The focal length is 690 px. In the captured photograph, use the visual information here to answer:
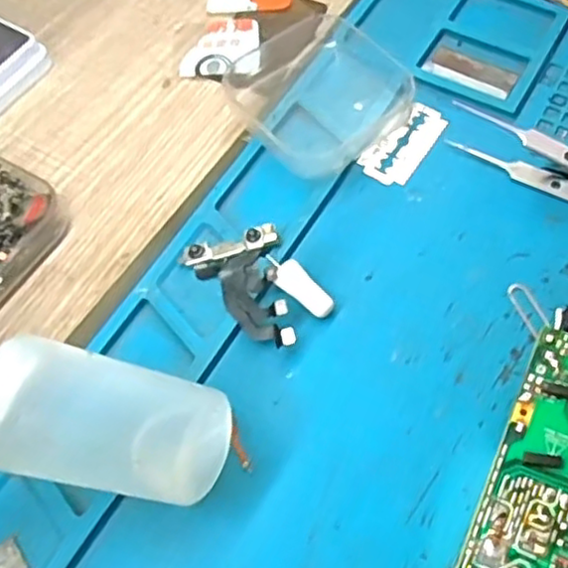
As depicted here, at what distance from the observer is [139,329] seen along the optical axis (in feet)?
0.815

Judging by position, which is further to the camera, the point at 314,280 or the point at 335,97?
the point at 335,97

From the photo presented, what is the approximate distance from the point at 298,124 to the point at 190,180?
0.162 ft

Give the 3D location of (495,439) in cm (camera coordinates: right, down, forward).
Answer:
(6.9, 5.1, 21.6)

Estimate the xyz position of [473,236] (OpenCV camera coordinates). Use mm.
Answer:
(72, -18, 253)

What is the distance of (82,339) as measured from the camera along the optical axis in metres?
0.262

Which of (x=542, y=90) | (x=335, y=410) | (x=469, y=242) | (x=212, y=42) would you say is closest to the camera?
(x=335, y=410)

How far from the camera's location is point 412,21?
1.004ft

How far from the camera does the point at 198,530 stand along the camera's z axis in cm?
21.4

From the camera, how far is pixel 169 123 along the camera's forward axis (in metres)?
0.305

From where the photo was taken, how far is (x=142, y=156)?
0.974 feet

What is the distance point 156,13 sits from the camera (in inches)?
13.27

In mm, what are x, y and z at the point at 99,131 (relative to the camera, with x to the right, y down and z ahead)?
(-76, -64, 306)

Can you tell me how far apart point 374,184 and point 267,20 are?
0.108 metres

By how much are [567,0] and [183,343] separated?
226mm

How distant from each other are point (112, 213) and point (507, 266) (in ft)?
0.509

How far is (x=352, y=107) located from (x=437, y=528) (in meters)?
0.169

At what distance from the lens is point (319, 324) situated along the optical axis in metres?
0.243

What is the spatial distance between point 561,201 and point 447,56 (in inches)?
3.52

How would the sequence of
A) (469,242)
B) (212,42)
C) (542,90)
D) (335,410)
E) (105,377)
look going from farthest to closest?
(212,42)
(542,90)
(469,242)
(335,410)
(105,377)

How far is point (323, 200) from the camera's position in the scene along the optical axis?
0.265 m

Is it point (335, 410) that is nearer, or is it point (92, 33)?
point (335, 410)
